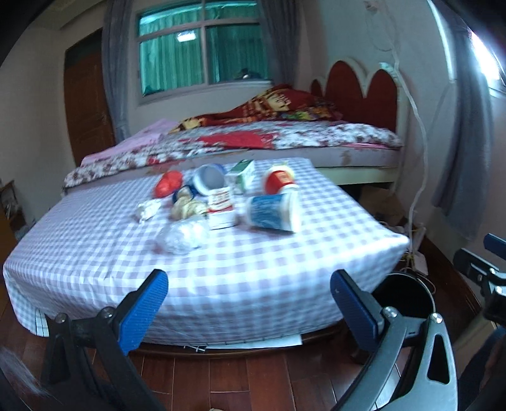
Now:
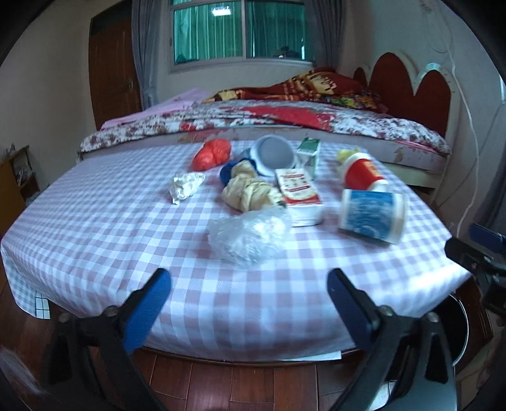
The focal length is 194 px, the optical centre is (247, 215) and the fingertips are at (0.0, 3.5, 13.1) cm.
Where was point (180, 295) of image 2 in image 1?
[141, 275]
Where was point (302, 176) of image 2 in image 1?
[227, 192]
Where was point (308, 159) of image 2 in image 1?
[236, 178]
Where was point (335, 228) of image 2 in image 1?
[248, 226]
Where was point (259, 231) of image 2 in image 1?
[182, 230]
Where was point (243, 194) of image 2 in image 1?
[182, 211]
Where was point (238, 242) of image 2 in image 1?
[171, 238]
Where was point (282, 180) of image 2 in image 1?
[211, 198]
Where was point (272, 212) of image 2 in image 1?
[192, 219]
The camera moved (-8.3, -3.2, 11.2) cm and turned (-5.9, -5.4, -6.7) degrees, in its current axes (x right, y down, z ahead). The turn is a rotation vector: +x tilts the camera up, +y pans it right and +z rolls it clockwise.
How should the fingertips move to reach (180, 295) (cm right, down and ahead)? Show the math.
Same point in image 1: (141, 275)
Lens distortion: large, but it mostly cancels out here
Without the rotation = (141, 275) rotated by (5.9, 5.4, 6.7) degrees = (161, 241)
Parallax in y = 241 - 295 = -54 px
Pixels from centre = 241 - 215 = 26 px
Depth = (focal length × move down - pixels from centre × move ahead) / parallax = (194 × (-3.2) - 26 × 11.2) / (-54) = (-620.8 - 291.2) / (-54) = -912 / (-54) = 16.9 cm
Right of the camera ≈ -6.6 cm
Down from the camera ≈ 7.8 cm
Offset = (right, down, depth) - fingertips = (-6.6, 7.8, 16.9) - (0.0, 3.5, 13.1) = (-6.6, 4.3, 3.8) cm
If I closed now, would that point be between the fingertips? no
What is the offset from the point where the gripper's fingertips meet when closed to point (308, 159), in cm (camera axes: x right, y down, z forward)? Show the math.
Same point in image 1: (236, 178)
Lens distortion: too large to triangulate
Estimated depth ≈ 32.9 cm
Right of the camera ≈ 11.0 cm
Down from the camera ≈ -10.2 cm
Offset = (right, down, depth) - fingertips = (11.0, -10.2, 32.9) - (0.0, 3.5, 13.1) = (11.0, -13.7, 19.8) cm
If I closed now, would that point be between the fingertips? no
